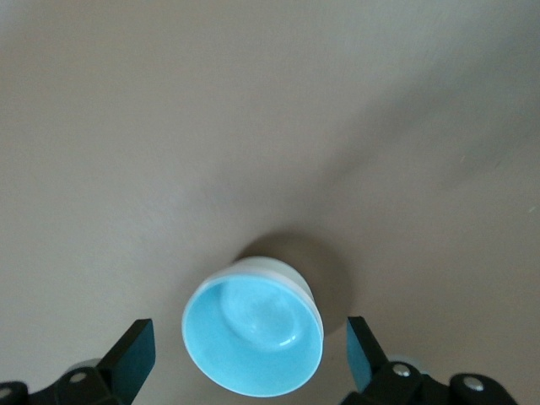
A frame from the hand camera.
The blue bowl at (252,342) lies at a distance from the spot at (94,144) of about 9.3in.
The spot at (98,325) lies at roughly 14.3in from the camera.
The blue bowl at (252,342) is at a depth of 12.0in.
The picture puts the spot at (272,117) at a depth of 10.7in.
